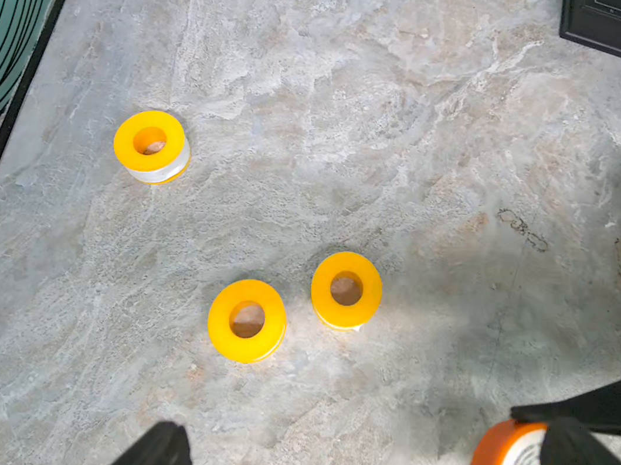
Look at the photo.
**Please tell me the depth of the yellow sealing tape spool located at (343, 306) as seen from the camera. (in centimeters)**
32.4

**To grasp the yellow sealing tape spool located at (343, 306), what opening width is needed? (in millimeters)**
59

